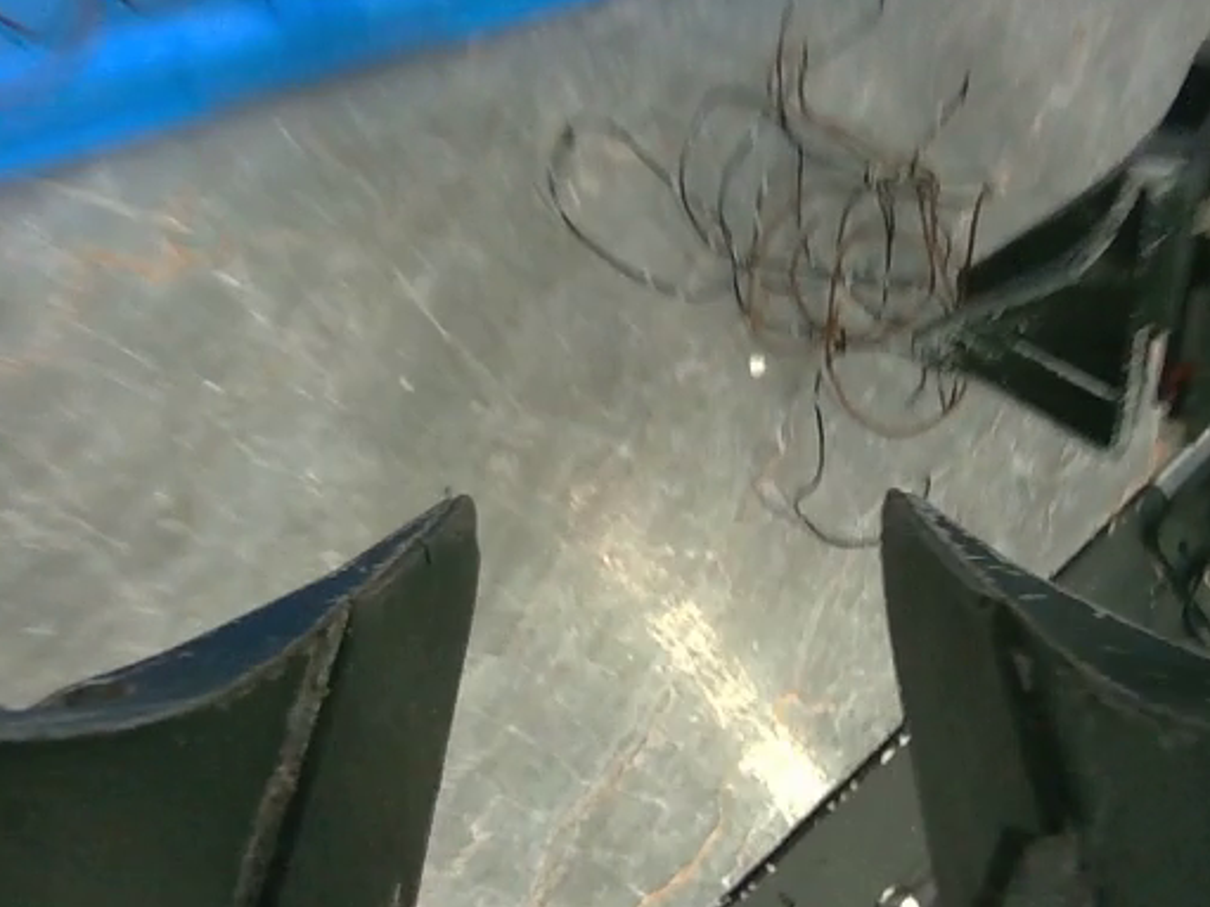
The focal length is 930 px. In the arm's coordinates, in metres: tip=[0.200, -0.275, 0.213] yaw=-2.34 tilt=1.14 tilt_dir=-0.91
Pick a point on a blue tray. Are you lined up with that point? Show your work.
Blue tray: pixel (72, 55)
Where the gripper would land, going straight down: (515, 587)
Gap right in the image ≈ -0.142 m
Gap up in the image ≈ 0.144 m
Image right, in the arm's axes = (cos(yaw), sin(yaw)) = (cos(-2.34), sin(-2.34)) = (-0.696, -0.718)
Image up, in the arm's axes = (-sin(yaw), cos(yaw)) = (0.718, -0.696)
Move = gap right × image right + gap up × image up = -0.142 × (-0.696, -0.718) + 0.144 × (0.718, -0.696) = (0.202, 0.002) m
Target = tip + move = (0.200, -0.275) + (0.202, 0.002) = (0.402, -0.273) m
Distance to move = √(0.202² + 0.002²) = 0.202 m
Lined up (within 0.02 m)? 0.202 ≥ 0.02, so no
